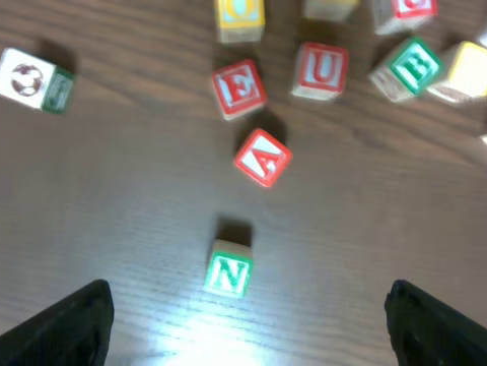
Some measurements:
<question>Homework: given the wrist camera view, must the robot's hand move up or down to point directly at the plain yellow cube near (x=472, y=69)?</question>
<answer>up</answer>
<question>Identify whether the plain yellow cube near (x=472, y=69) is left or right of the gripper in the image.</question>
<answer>right</answer>
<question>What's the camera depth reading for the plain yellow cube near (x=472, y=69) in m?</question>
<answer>around 0.227 m</answer>
